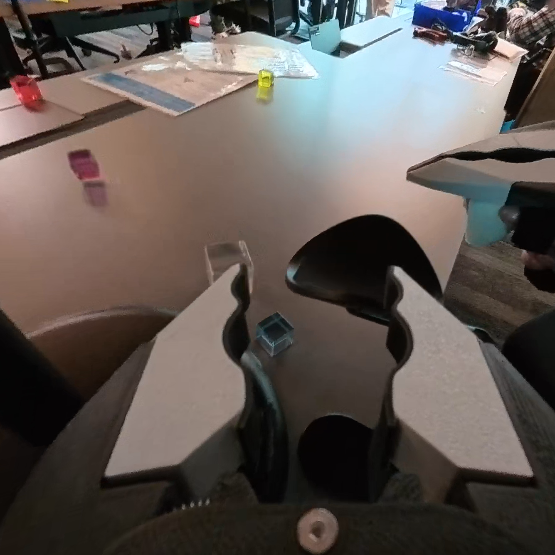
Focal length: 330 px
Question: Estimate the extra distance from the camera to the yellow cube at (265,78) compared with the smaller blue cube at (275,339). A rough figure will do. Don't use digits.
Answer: Forty-six centimetres.

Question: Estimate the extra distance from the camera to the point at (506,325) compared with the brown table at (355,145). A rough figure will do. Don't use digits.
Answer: Seventy-six centimetres.

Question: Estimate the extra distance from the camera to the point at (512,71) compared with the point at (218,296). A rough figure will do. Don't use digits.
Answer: One hundred twenty-five centimetres.

